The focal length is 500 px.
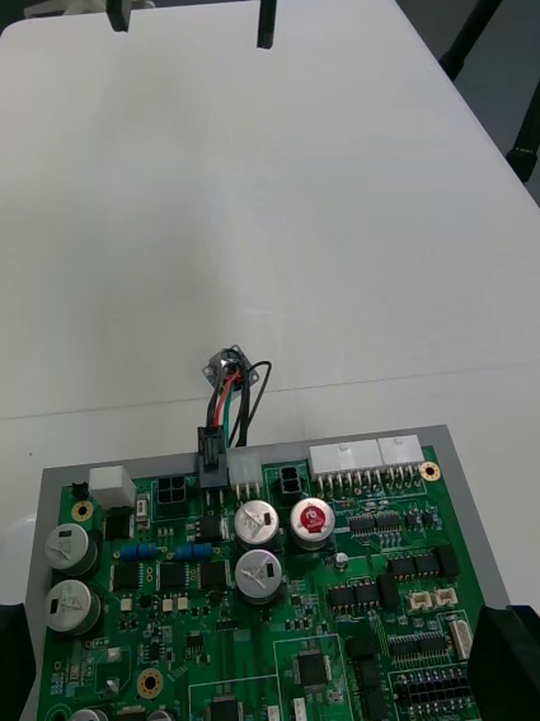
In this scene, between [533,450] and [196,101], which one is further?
[196,101]

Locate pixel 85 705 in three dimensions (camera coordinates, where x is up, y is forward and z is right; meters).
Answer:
(-0.127, 0.176, -0.068)

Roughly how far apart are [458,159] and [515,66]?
247.2cm

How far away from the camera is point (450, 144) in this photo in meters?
0.66

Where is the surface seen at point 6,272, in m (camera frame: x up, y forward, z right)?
(0.092, 0.518, -0.276)

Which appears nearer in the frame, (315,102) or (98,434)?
(98,434)

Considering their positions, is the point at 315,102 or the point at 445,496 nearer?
the point at 445,496

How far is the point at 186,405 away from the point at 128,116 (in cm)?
50.4

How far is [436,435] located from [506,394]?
21.7 cm

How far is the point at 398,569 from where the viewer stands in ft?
0.66

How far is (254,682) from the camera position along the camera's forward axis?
0.591 ft

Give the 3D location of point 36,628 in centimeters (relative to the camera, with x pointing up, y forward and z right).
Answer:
(-10.6, 18.9, -9.2)

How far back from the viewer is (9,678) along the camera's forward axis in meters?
0.09

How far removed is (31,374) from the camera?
437 mm

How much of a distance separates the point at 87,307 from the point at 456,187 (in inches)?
17.42

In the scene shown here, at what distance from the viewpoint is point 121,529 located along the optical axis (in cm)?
21.2

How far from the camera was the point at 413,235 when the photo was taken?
547mm

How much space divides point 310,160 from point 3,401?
0.46m

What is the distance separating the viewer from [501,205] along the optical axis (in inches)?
22.75

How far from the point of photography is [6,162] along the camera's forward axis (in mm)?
649

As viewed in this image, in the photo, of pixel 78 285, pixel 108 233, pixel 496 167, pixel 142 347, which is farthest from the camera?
pixel 496 167

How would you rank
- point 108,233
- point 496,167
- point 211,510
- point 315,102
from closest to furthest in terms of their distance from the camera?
point 211,510, point 108,233, point 496,167, point 315,102

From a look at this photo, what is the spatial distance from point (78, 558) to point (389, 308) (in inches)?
14.52
